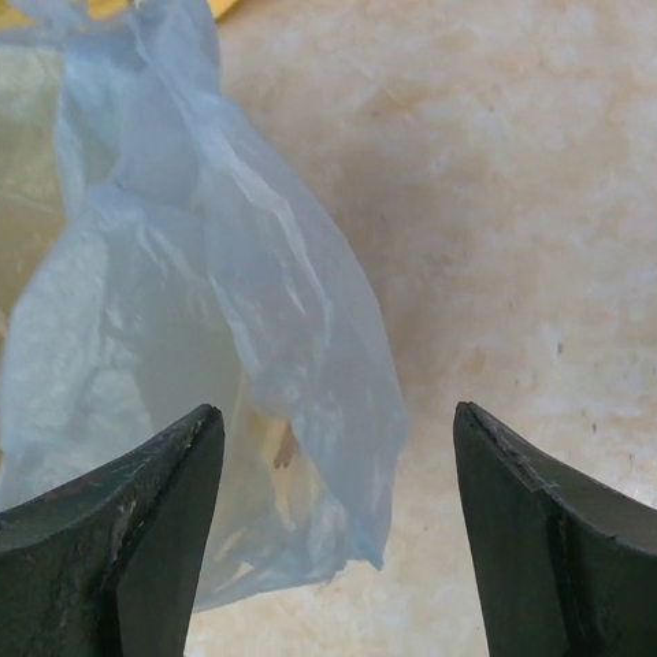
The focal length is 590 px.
Can you see the bag?
Yes.
